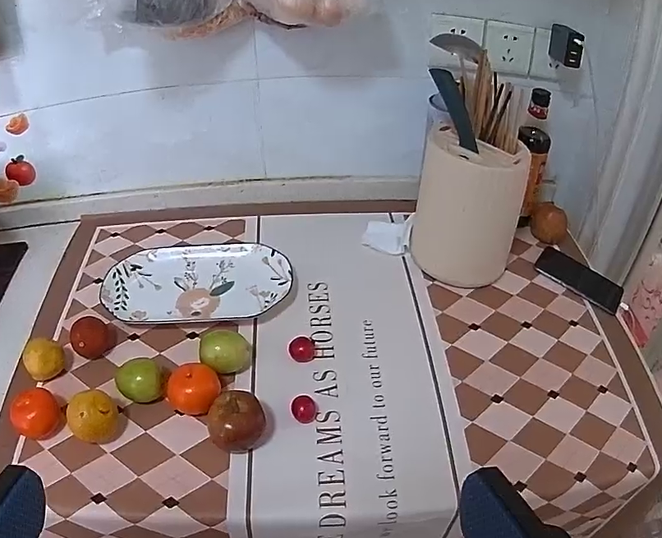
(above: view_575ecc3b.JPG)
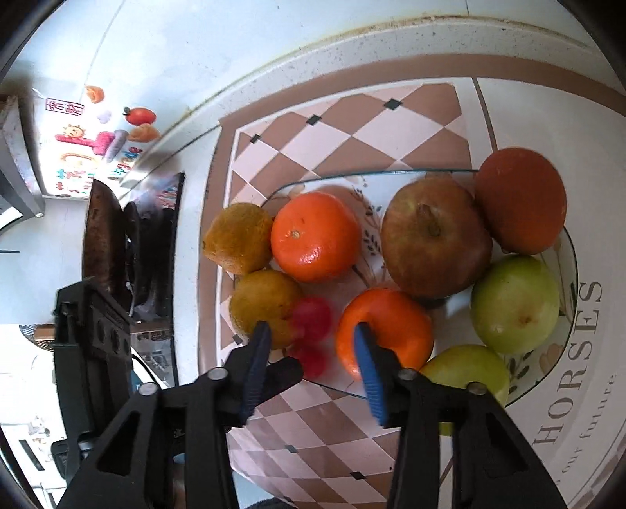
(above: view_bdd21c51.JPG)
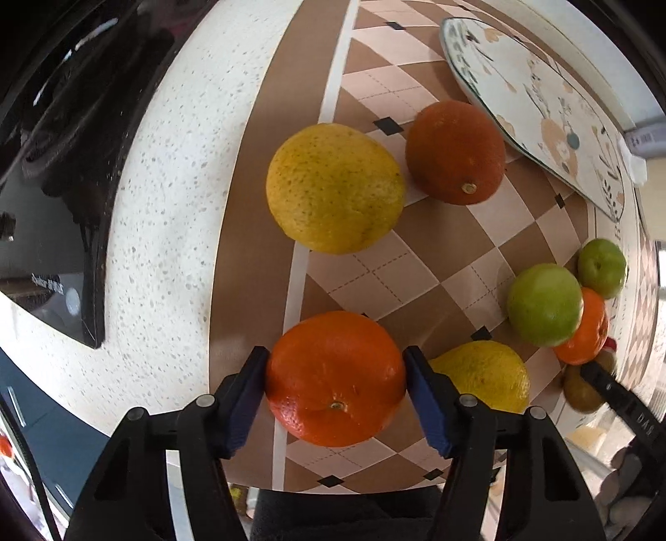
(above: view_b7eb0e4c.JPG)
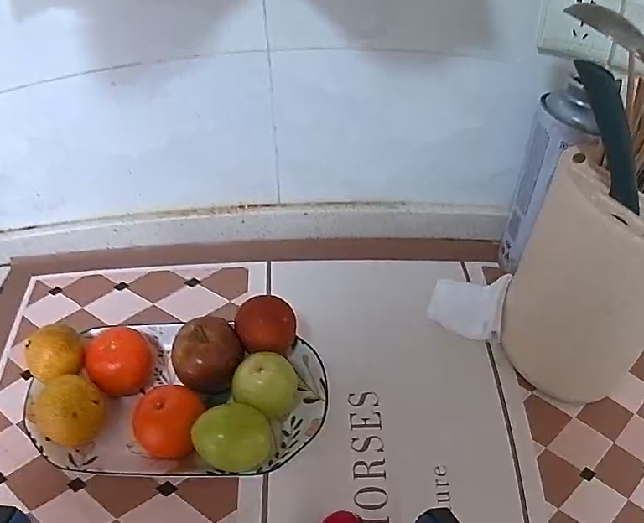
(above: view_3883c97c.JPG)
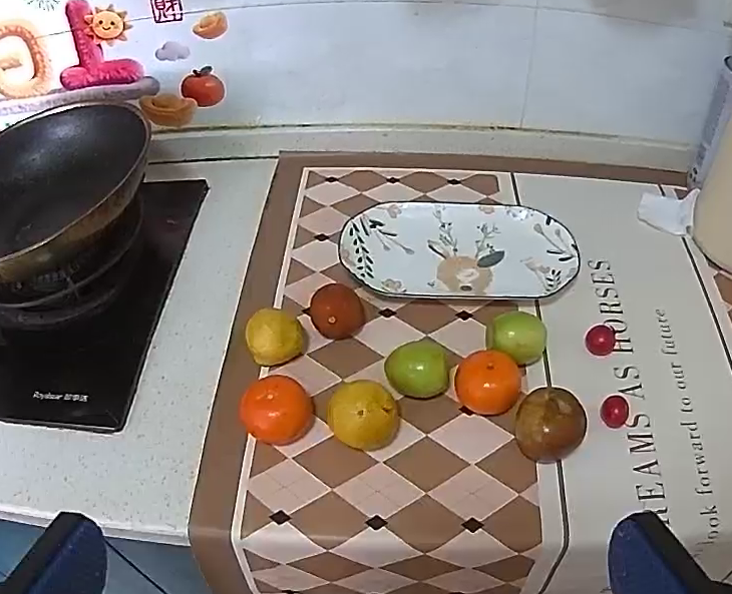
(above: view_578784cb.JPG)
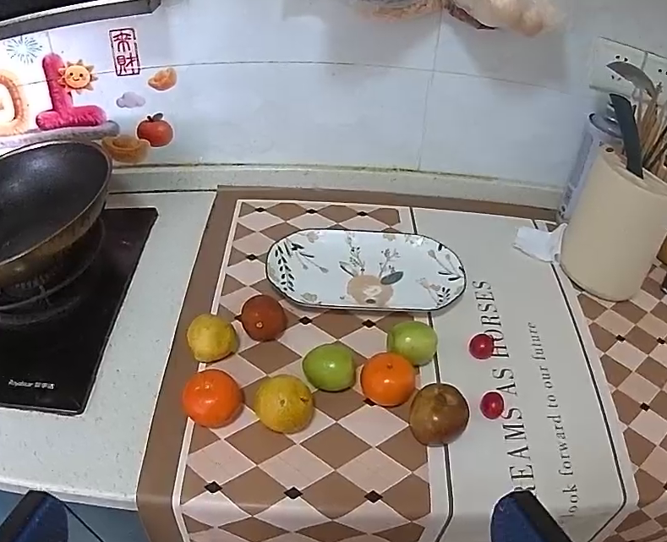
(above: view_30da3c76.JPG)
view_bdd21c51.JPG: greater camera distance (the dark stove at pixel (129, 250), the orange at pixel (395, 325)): The dark stove.
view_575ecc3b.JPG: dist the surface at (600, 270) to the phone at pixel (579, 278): 15 centimeters.
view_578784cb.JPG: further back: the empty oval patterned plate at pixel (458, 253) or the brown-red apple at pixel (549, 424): The empty oval patterned plate.
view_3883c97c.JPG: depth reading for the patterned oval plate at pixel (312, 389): 45 centimeters.
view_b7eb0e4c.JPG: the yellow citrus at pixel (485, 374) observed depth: 10 centimeters.
